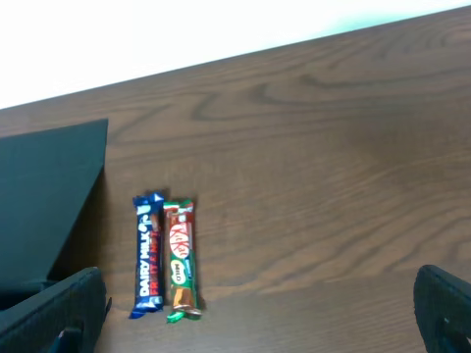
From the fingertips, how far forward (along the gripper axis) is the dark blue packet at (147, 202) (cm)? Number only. 28.2
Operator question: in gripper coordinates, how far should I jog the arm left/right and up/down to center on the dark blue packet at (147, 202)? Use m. 0.139 to the left, 0.130 down
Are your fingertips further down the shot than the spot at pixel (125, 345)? no
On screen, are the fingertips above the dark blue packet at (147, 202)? no
